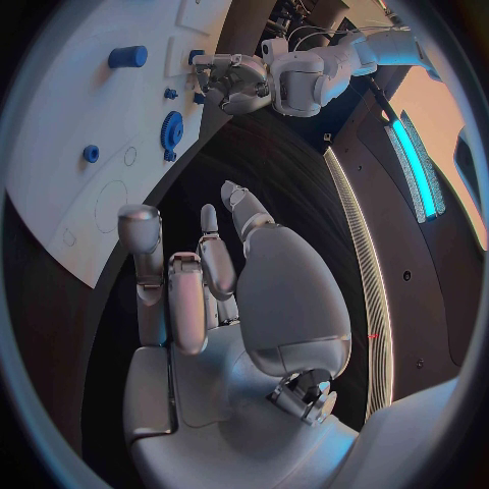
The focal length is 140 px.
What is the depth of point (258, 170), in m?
1.059
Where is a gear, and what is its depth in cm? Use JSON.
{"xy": [171, 128], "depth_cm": 19.0}
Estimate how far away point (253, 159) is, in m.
1.103
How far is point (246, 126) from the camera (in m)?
1.401
